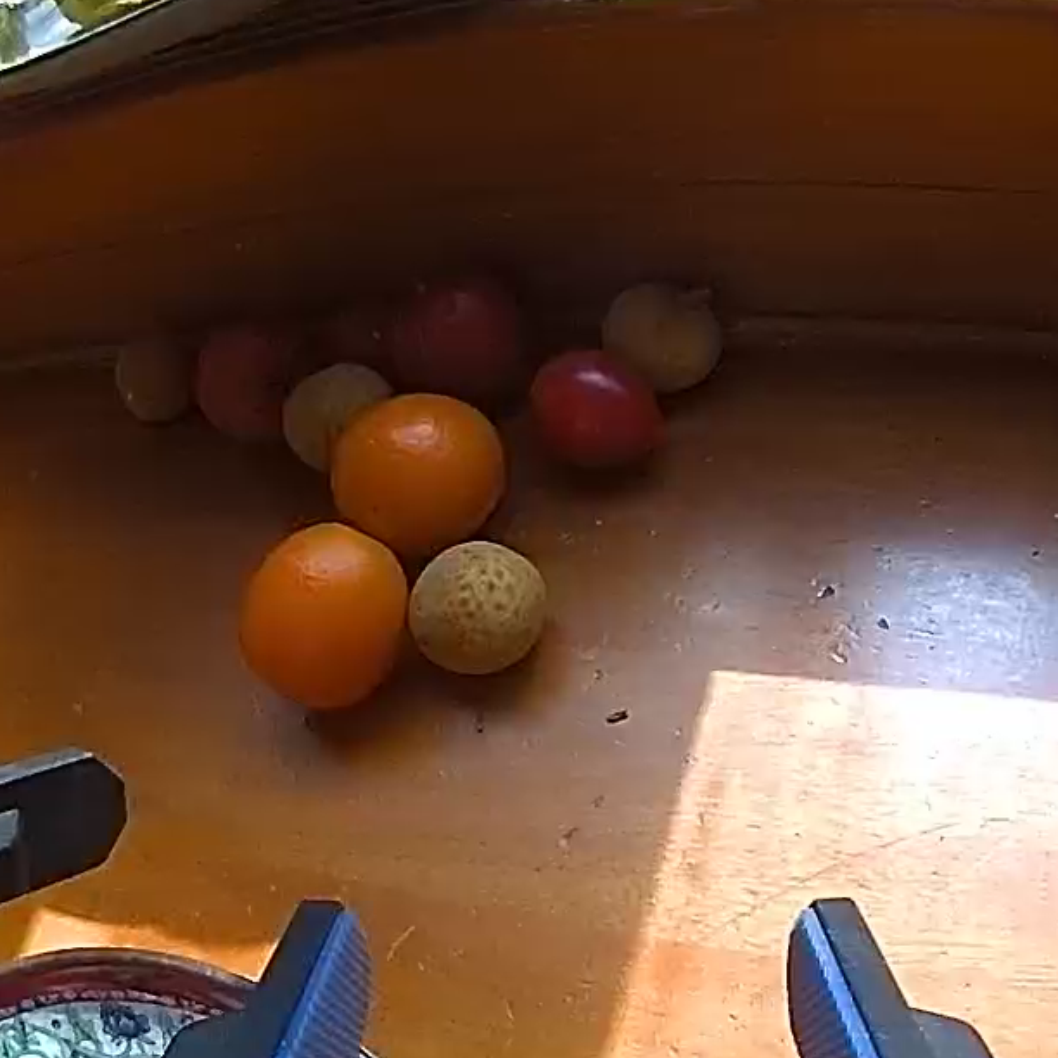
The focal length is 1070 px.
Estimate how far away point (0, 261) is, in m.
0.265
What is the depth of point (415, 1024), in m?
0.174
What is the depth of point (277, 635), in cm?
19.2
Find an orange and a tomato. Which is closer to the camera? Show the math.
Orange: at (325, 602), depth ≈ 19.0 cm
Tomato: at (595, 414), depth ≈ 21.1 cm
Depths: 19.0 < 21.1
Answer: orange
